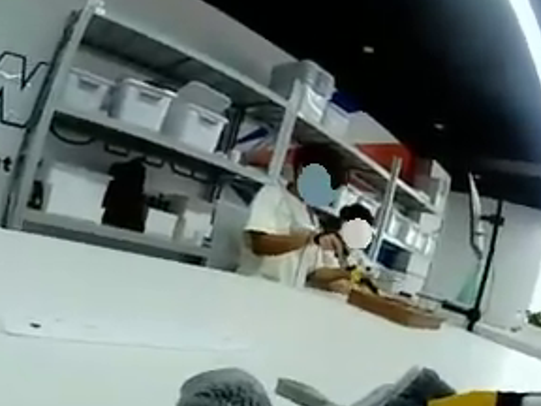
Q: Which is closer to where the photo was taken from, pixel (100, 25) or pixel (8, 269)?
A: pixel (8, 269)
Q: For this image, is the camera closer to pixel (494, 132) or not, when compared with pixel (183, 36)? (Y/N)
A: N
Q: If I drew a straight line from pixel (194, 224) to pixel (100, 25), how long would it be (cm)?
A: approx. 142 cm
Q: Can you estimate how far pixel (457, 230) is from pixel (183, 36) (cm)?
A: approx. 427 cm
